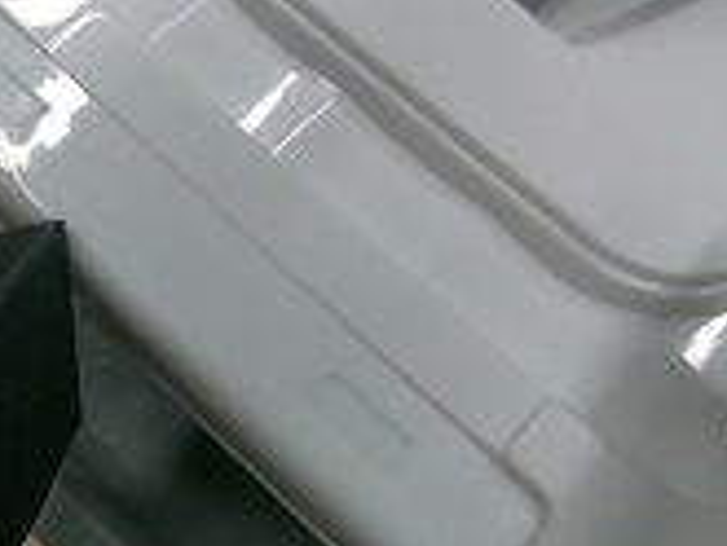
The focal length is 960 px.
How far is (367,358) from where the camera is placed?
0.10 metres

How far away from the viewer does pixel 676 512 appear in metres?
0.09

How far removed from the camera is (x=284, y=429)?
0.09 m

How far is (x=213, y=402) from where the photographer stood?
9.5 centimetres

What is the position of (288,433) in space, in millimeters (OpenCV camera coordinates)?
(-7, 15, 93)

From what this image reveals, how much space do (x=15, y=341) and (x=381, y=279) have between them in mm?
38

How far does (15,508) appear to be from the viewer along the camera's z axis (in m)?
0.08

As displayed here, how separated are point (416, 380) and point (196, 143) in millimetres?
38

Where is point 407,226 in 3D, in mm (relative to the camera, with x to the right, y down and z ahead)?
(6, -6, 124)

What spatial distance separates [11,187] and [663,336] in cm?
7.8

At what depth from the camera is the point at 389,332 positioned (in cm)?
9.8

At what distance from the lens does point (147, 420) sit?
0.403 feet

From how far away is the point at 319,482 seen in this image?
9.2 cm

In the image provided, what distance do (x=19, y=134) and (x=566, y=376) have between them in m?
0.07

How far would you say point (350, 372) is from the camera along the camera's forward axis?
9.6 cm

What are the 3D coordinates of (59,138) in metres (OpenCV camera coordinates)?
(-0.034, -0.015, 0.105)
